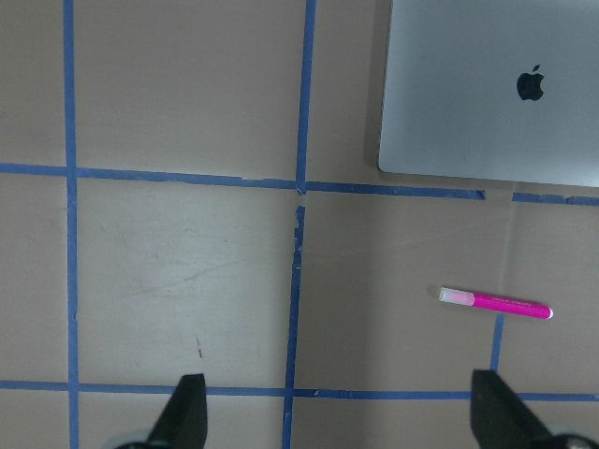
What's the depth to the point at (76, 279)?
around 46.3cm

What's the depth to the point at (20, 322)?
around 46.5cm

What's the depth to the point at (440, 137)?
around 46.1cm

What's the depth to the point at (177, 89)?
around 44.2cm

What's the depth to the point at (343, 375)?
around 50.0cm

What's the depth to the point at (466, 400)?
around 51.8cm

